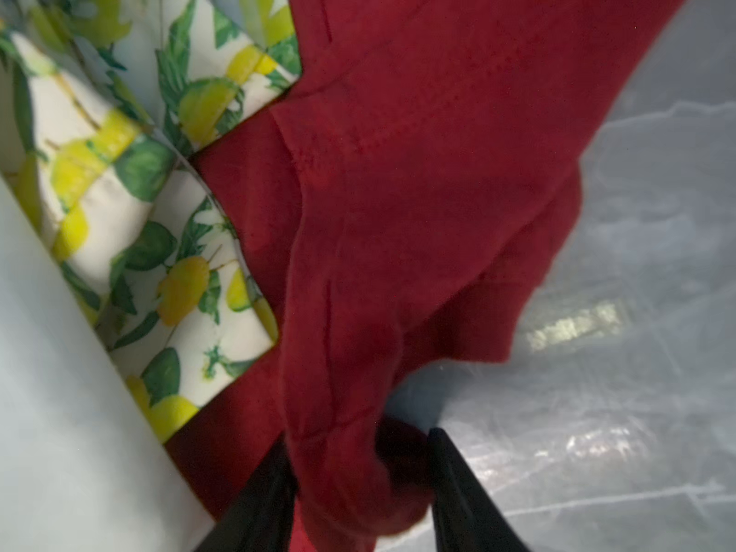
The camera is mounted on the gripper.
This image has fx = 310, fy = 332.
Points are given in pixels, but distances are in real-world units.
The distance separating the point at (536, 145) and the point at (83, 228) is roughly 116 mm.
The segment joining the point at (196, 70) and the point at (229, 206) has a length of 40 mm.
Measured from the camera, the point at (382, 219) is 84 mm away.
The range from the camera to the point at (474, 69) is 90 mm.
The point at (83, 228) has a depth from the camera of 71 mm.
